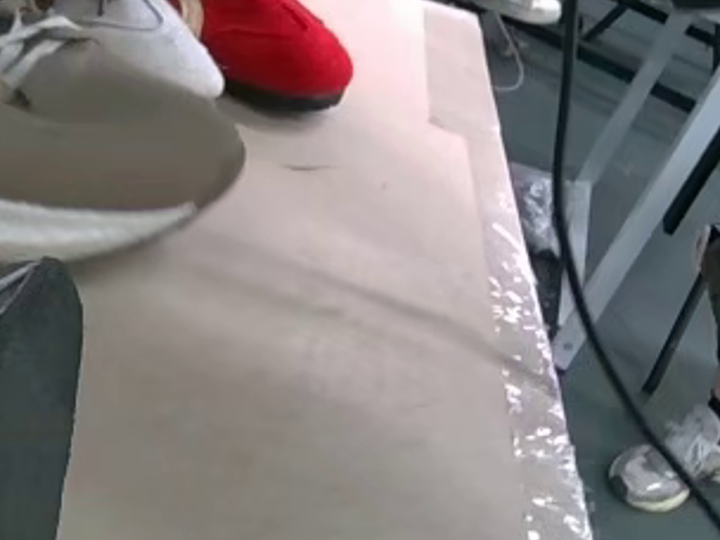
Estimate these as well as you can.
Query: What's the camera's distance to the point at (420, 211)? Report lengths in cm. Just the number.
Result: 42.1
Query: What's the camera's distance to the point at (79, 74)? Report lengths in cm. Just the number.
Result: 32.3
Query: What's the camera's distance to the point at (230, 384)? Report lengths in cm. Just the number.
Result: 29.2
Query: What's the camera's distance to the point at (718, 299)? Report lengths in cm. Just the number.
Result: 10.1
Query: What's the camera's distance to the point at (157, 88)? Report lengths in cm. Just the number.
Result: 33.8
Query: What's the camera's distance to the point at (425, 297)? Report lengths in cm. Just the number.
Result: 36.7
